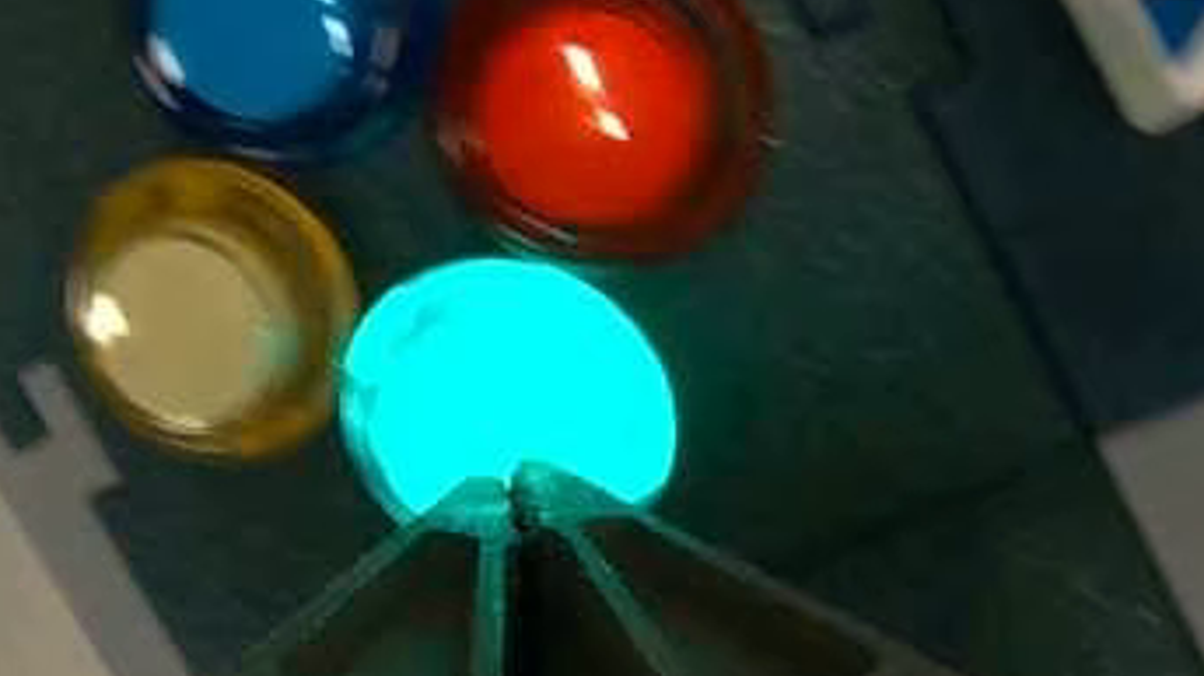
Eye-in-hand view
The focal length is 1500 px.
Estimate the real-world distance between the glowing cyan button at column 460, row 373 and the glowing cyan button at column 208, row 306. ~1.1 inches
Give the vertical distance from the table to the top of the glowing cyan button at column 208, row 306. Its top is 3.7 inches up.
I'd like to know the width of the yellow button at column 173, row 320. About 0.8 inches.
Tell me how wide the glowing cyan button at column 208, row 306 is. I'd put it at 1.1 inches.
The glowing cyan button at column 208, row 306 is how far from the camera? 6.0 inches, roughly.
